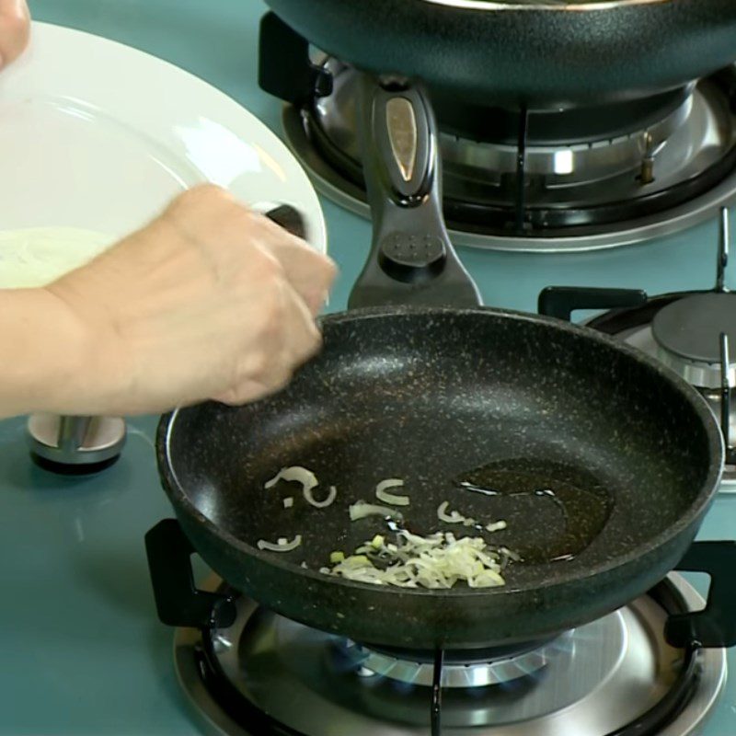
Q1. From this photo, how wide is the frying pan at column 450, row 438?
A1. 25.3 cm.

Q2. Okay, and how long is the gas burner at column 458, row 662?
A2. 9.2 cm.

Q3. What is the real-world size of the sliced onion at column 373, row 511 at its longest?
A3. 2.4 cm.

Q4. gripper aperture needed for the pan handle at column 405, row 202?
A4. 3.5 cm.

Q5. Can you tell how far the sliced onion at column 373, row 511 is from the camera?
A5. 112.6 cm.

